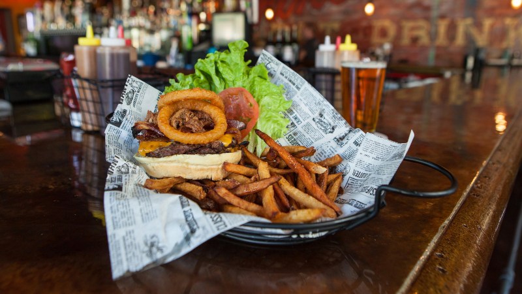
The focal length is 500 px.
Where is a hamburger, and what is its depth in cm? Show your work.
Location: (209, 121)
Opposite edges: (139, 163), (269, 77)
Size in pixels = √((269 − 139)² + (163 − 77)²) = 156 px
Real size ≈ 17.2 cm
Distance from the camera = focal length × real size ÷ size in pixels = 500 × 17.2 ÷ 156 = 55.1 cm
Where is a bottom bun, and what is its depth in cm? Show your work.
Location: (189, 164)
Opposite edges: (139, 164), (240, 159)
Size in pixels = √((240 − 139)² + (164 − 159)²) = 101 px
Real size ≈ 10.8 cm
Distance from the camera = focal length × real size ÷ size in pixels = 500 × 10.8 ÷ 101 = 53.5 cm
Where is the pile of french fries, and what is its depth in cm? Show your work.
Location: (267, 185)
Opposite edges: (145, 187), (341, 181)
Size in pixels = √((341 − 145)² + (187 − 181)²) = 196 px
Real size ≈ 18.5 cm
Distance from the camera = focal length × real size ÷ size in pixels = 500 × 18.5 ÷ 196 = 47.2 cm
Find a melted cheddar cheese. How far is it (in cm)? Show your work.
Location: (161, 144)
Opposite edges: (138, 147), (233, 138)
Size in pixels = √((233 − 138)² + (147 − 138)²) = 95 px
Real size ≈ 10.2 cm
Distance from the camera = focal length × real size ÷ size in pixels = 500 × 10.2 ÷ 95 = 53.7 cm
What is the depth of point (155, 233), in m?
0.39
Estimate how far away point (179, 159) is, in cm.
52.8
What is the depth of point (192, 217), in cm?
40.6
